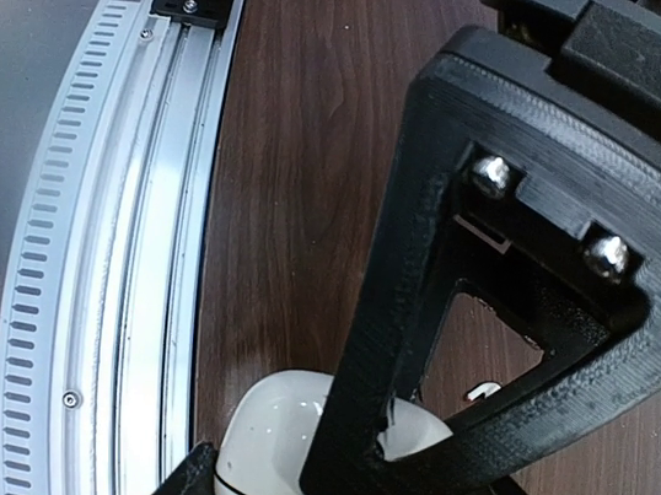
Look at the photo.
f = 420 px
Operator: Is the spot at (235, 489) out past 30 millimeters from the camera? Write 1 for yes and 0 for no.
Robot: 1
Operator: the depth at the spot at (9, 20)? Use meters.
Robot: Measured from the camera, the spot at (9, 20) is 0.242 meters away.
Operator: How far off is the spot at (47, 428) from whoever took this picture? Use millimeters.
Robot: Measured from the camera, the spot at (47, 428) is 194 millimeters away.
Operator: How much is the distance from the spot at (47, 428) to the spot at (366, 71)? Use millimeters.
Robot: As the crow flies, the spot at (47, 428) to the spot at (366, 71) is 377 millimeters.
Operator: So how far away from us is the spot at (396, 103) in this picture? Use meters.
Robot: Relative to the camera, the spot at (396, 103) sits at a depth of 0.362 meters.
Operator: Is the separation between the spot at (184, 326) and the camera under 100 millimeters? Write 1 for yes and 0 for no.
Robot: 0
